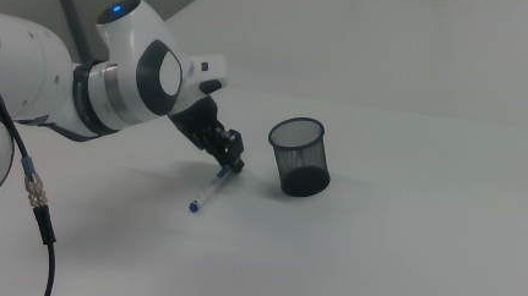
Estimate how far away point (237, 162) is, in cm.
125.3
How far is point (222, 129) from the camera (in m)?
1.199
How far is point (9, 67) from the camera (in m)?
0.731
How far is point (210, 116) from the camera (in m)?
1.177
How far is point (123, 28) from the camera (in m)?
1.020
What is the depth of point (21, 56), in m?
0.745
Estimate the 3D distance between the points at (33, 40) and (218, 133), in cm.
45.5
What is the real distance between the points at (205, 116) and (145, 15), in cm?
19.9
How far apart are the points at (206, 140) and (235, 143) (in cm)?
4.8
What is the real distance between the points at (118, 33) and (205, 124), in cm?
21.8
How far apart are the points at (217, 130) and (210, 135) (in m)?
0.017
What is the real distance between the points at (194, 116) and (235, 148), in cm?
9.1
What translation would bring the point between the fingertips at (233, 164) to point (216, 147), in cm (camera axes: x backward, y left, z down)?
7.3, 1.9, -3.1
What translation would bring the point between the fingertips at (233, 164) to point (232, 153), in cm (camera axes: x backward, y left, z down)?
8.3, -0.9, -2.1
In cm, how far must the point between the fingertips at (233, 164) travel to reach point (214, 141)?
9.1
